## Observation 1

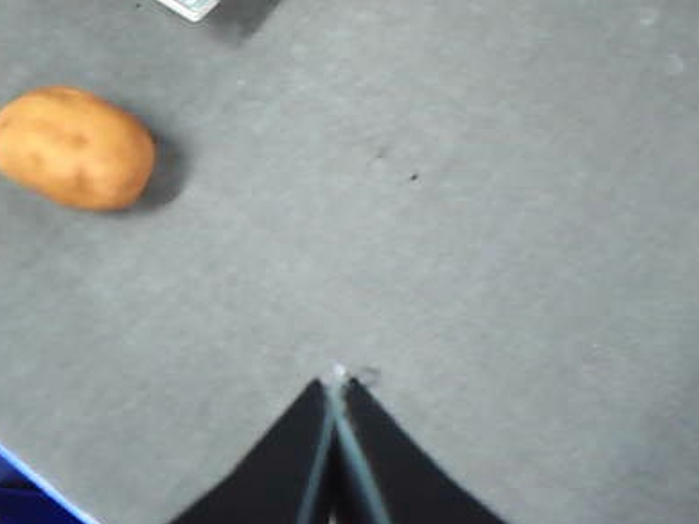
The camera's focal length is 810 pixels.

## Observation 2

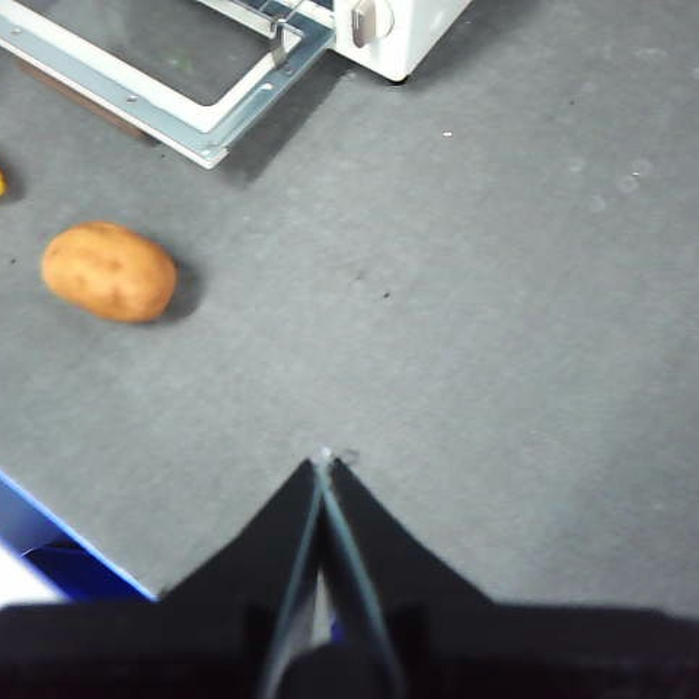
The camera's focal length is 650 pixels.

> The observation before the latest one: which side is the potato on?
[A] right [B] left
[B]
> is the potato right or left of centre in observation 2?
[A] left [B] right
[A]
